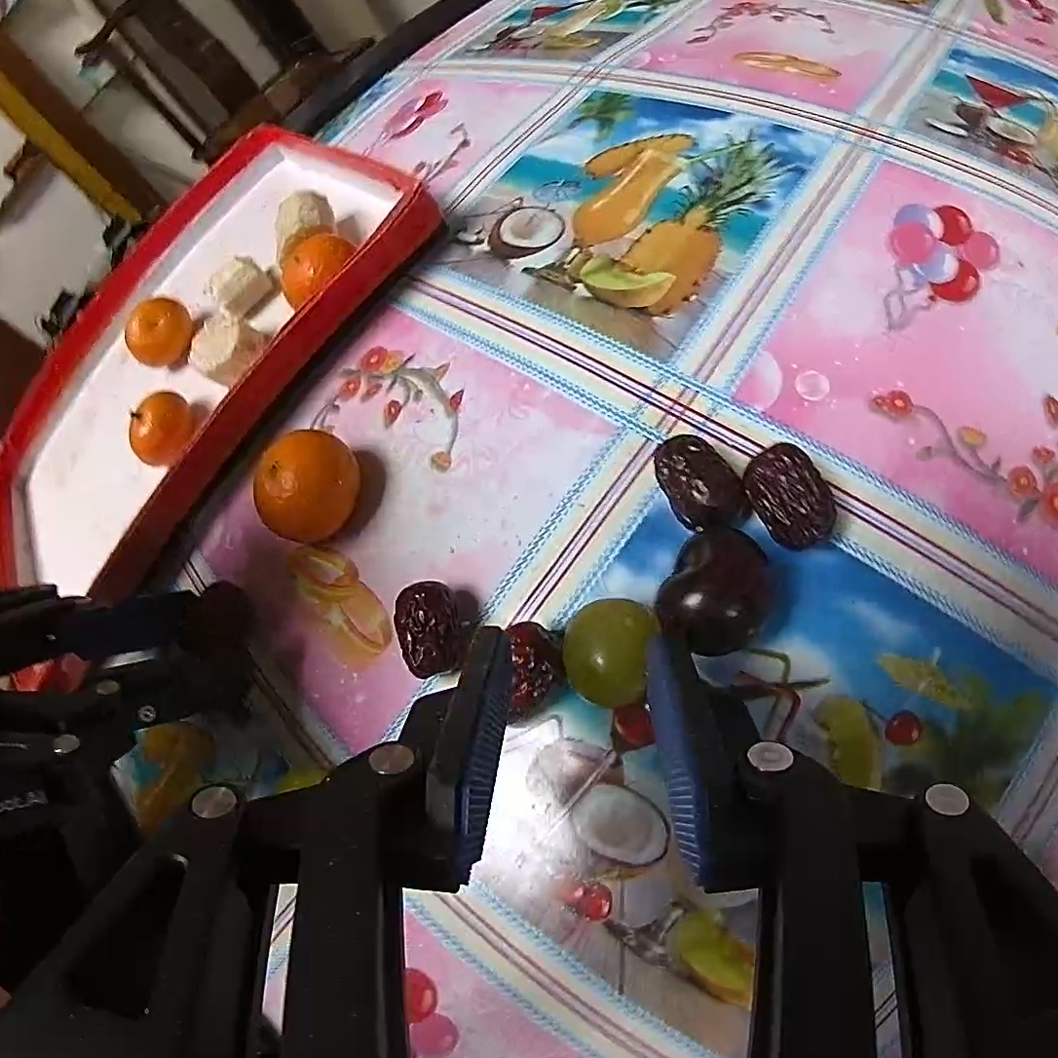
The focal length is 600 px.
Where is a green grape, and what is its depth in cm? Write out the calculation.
Pixel: (605, 636)
Endpoints: (595, 703), (617, 598)
Size in pixels = √((617 − 595)² + (703 − 598)²) = 107 px
Real size ≈ 2.5 cm
Depth = focal length × real size / size in pixels = 600 × 2.5 / 107 = 14.0 cm
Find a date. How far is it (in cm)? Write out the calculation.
Pixel: (789, 495)
Endpoints: (761, 451), (820, 542)
Size in pixels = √((820 − 761)² + (542 − 451)²) = 108 px
Real size ≈ 2.6 cm
Depth = focal length × real size / size in pixels = 600 × 2.6 / 108 = 14.4 cm
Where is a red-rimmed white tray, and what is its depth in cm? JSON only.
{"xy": [80, 517], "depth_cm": 24.1}
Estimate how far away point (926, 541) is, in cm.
13.6
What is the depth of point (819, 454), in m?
0.154
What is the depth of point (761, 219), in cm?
18.9
